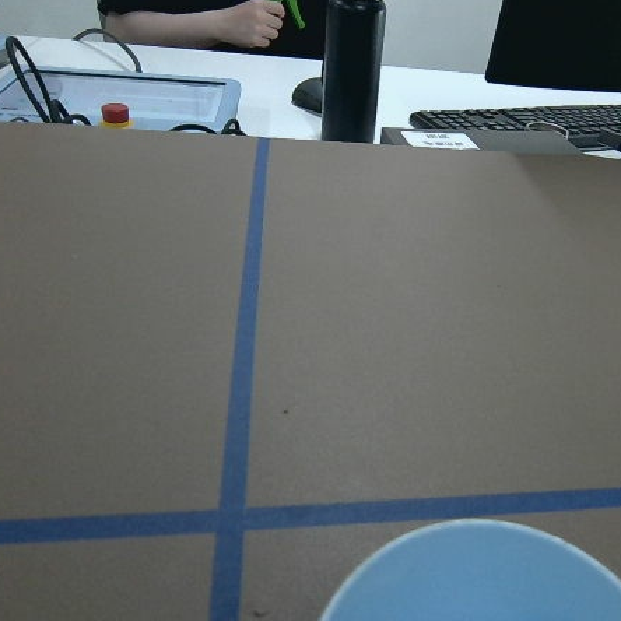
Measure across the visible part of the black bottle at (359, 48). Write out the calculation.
Real size ≈ 6.6 cm
Edge pixels: (326, 47), (380, 50)
Size in the image = √((380 - 326)² + (50 - 47)²) = 54 px
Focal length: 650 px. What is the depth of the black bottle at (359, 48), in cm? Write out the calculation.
Depth = focal length · real size / size in the image = 650 · 6.6 / 54 = 79.4 cm
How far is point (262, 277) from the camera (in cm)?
38.7
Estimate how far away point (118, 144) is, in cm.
52.4
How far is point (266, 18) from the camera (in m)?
1.194
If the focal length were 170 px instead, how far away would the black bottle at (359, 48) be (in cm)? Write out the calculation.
Depth = focal length · real size / size in the image = 170 · 6.6 / 54 = 20.8 cm
